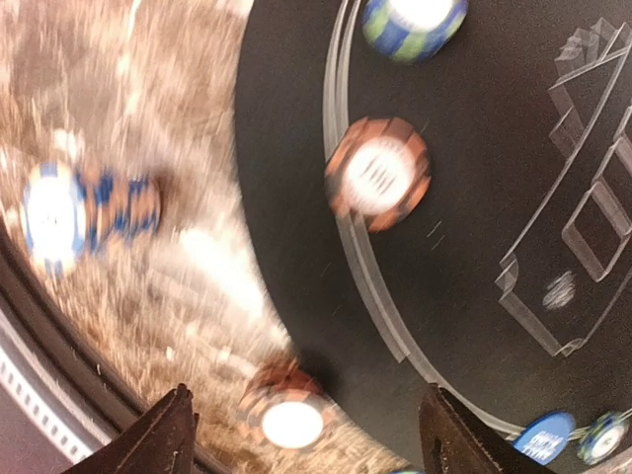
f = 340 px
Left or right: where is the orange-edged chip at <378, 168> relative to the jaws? right
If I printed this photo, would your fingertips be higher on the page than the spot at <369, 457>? yes
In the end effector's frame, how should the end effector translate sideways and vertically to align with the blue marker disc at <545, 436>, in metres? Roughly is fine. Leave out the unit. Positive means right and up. [0.15, -0.09]
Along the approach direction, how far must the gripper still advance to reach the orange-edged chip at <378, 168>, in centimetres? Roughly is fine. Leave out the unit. 7
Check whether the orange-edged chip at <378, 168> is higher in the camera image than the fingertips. yes
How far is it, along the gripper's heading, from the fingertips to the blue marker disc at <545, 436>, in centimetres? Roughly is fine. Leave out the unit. 2
